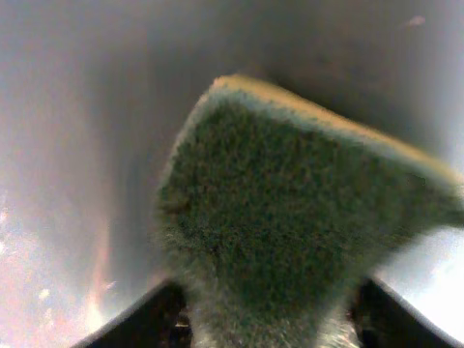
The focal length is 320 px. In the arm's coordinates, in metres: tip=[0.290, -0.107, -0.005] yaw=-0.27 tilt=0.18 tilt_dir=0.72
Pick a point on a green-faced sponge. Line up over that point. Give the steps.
Green-faced sponge: at (290, 213)
Spot straight below the gripper: (269, 285)
Error right in the picture ≈ 0.003 m
Error up in the picture ≈ 0.029 m
Picture right, in the arm's axes = (cos(yaw), sin(yaw)) = (cos(-0.27), sin(-0.27)) = (0.964, -0.267)
Picture up, in the arm's axes = (-sin(yaw), cos(yaw)) = (0.267, 0.964)
Move = error right × picture right + error up × picture up = 0.003 × (0.964, -0.267) + 0.029 × (0.267, 0.964) = (0.011, 0.027) m
New position = tip + move = (0.290, -0.107) + (0.011, 0.027) = (0.301, -0.080) m
Distance to move = √(0.011² + 0.027²) = 0.029 m
Lined up before moving (within 0.02 m)? 0.029 ≥ 0.02, so no
